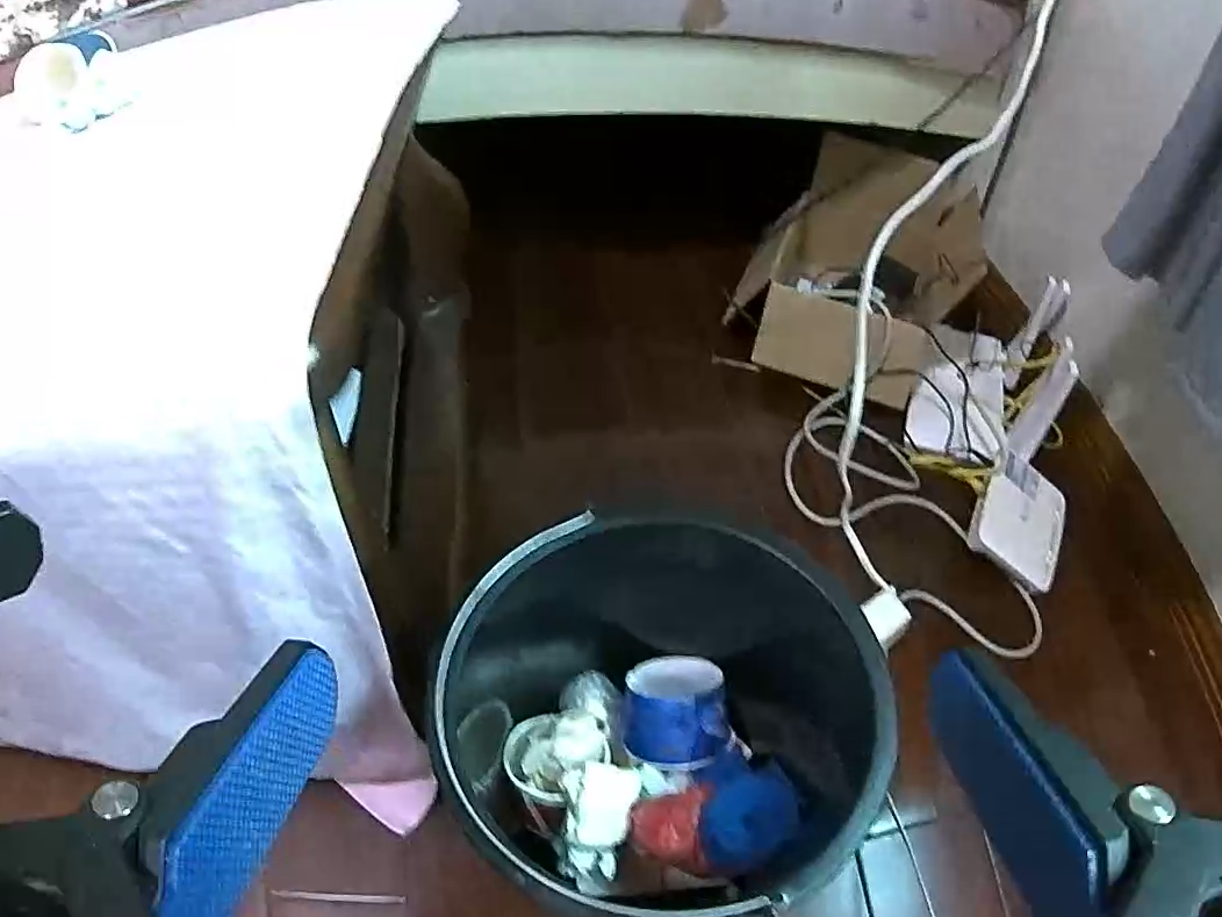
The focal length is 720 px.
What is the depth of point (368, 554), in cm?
30.8
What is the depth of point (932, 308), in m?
0.812
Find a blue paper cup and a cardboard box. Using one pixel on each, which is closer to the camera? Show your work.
Blue paper cup: pixel (670, 696), depth ≈ 47.5 cm
Cardboard box: pixel (806, 229), depth ≈ 95.0 cm
Compare the depths: 47.5 < 95.0
Closer to the camera: blue paper cup
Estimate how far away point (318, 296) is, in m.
0.223
